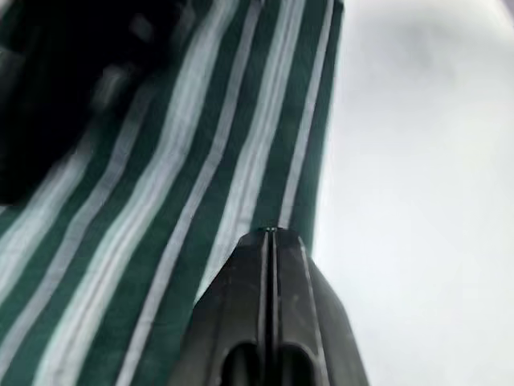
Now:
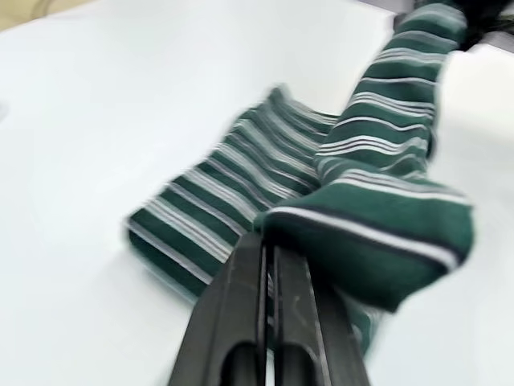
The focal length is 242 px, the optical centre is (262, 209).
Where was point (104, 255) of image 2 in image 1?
out of view
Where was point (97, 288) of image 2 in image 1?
out of view
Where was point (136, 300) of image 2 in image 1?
out of view
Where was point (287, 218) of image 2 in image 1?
moved
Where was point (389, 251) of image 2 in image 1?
moved
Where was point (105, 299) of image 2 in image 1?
out of view
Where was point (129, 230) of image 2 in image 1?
out of view
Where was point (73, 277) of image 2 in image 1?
out of view
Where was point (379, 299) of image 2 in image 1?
on the gripper
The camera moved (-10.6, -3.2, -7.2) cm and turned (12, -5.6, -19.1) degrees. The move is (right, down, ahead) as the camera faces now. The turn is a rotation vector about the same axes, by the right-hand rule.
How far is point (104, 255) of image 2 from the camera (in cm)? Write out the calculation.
Same point in image 1: out of view, so can't triangulate
Depth ≈ 15.9 cm
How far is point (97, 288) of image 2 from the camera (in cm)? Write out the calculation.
Same point in image 1: out of view, so can't triangulate
Depth ≈ 14.9 cm
